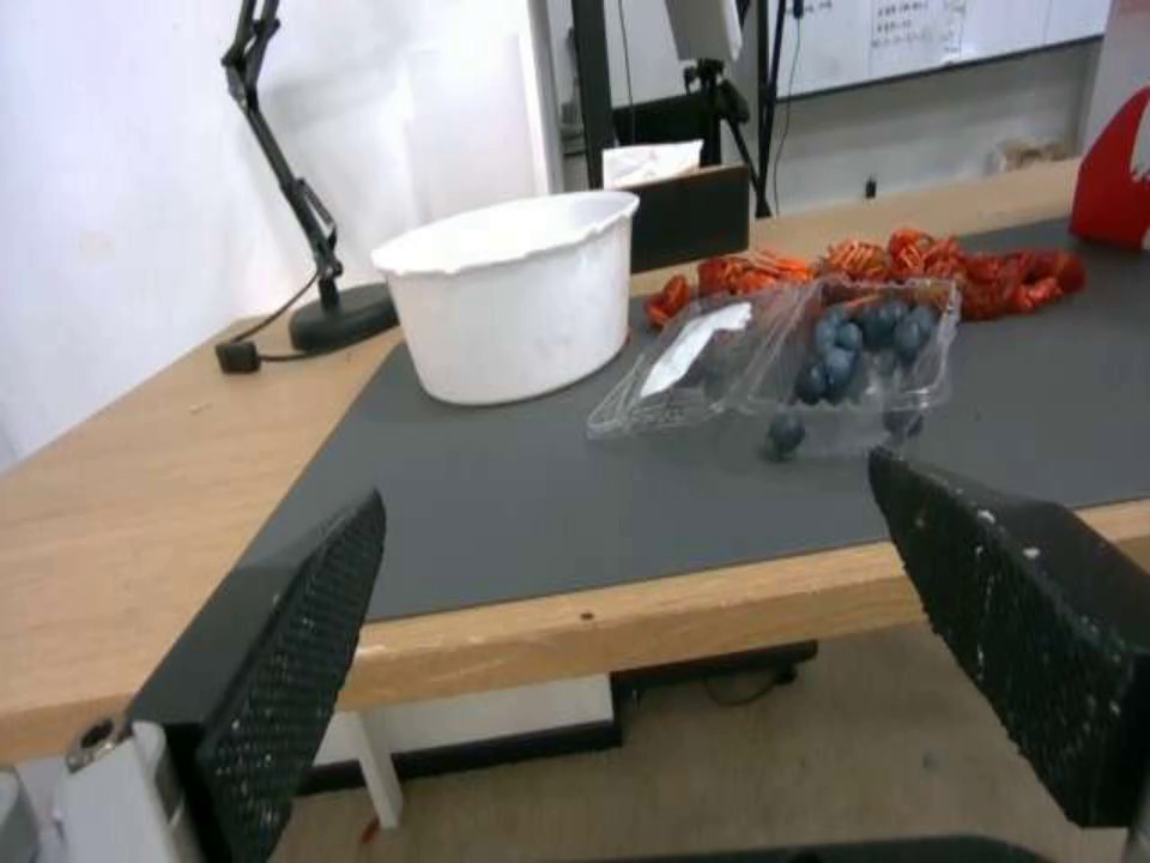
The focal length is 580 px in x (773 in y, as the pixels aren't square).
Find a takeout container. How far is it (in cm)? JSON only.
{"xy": [509, 291], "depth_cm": 41.3}
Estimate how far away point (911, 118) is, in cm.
265.8
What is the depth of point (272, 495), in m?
0.404
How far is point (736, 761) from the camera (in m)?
1.114
